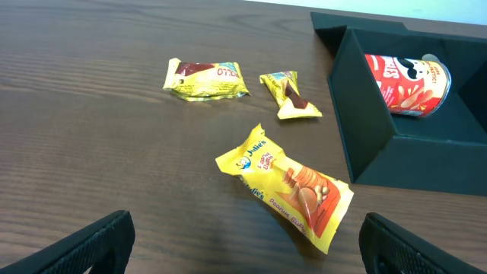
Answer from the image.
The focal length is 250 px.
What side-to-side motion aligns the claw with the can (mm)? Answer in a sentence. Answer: Measured sideways from the fingers, the position of the can is 186 mm to the right.
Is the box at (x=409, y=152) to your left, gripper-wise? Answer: Nope
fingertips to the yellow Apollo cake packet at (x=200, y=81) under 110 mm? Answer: Nope
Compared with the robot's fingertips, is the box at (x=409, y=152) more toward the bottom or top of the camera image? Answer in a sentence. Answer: The box at (x=409, y=152) is nearer the top of the camera image than the robot's fingertips.
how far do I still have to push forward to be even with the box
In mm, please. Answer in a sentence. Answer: Looking down the gripper's axis, the fingertips are behind the box by 109 mm.
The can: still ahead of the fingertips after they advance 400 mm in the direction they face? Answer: Nope
